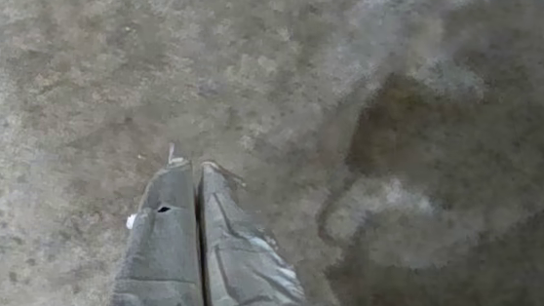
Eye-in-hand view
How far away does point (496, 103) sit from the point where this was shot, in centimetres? Approx. 51.5 cm
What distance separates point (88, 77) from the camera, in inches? Approx. 17.9 in
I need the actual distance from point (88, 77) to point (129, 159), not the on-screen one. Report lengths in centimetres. Approx. 6.8 cm
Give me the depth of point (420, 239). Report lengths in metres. Approx. 0.524 m
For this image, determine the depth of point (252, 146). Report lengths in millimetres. Approx. 487 mm
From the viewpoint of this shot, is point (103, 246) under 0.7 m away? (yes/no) Yes
